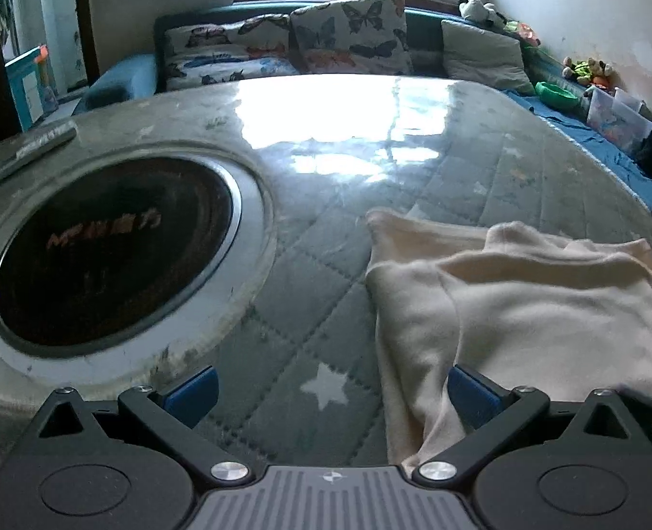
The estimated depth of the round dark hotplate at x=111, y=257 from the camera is 23.5cm.
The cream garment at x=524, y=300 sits 18.9cm from the camera.
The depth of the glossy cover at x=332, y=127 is 38.3cm.
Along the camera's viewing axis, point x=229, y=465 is 6.1cm out.
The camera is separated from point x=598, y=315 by 18.2cm.
